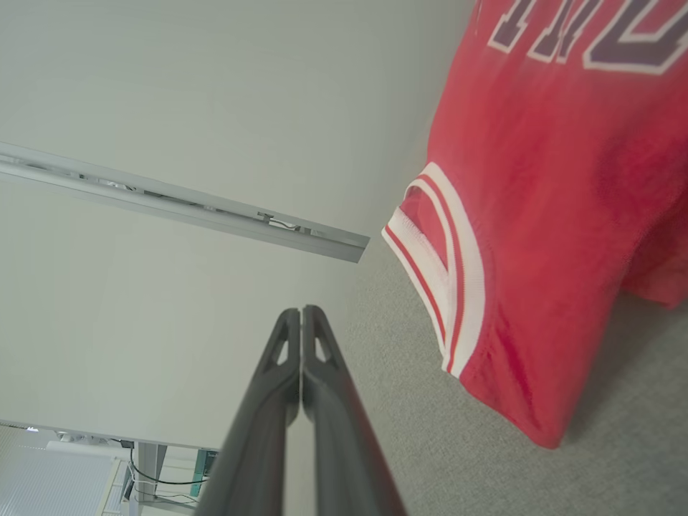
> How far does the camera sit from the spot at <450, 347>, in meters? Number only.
0.195
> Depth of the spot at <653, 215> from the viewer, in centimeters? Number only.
12.2
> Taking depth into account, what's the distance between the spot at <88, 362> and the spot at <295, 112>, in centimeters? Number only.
95.3
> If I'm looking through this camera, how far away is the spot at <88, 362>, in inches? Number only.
38.0
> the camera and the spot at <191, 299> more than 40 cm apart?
Yes.
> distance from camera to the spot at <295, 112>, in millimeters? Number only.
659
